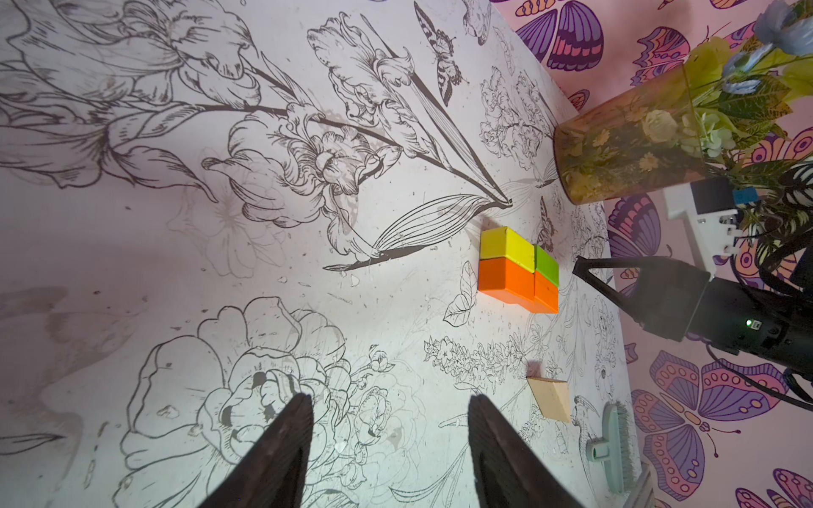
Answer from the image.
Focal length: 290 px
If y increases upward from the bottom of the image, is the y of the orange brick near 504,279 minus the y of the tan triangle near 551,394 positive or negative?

Positive.

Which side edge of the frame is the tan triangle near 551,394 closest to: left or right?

Right.

